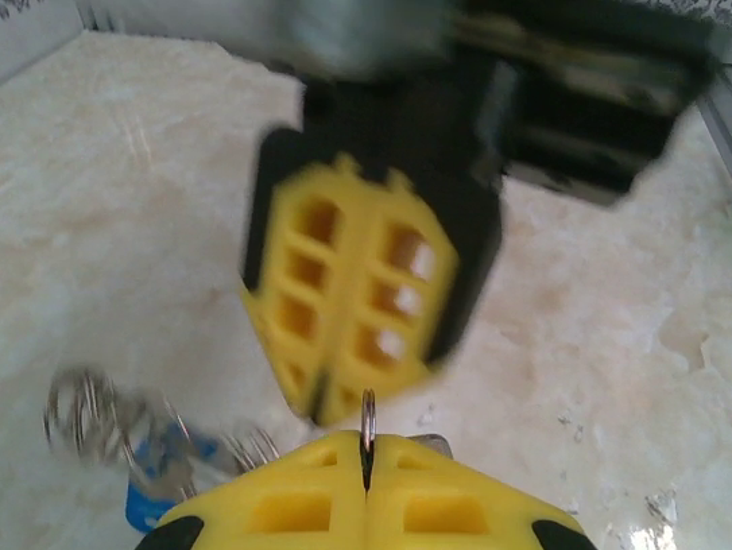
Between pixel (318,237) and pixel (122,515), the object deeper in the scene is pixel (122,515).
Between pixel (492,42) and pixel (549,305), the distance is 10.1 inches.
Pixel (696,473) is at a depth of 10.0 inches.
